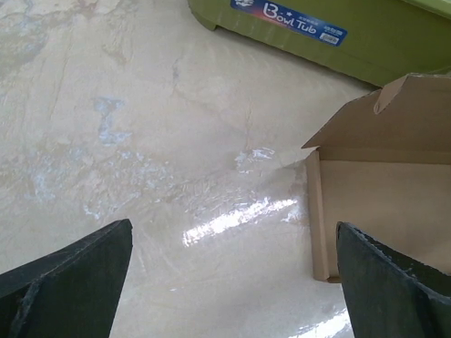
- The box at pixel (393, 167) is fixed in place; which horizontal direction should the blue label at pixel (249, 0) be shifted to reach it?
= right
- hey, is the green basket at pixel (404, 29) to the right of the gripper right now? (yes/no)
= yes
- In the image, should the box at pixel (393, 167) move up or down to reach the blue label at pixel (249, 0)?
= up
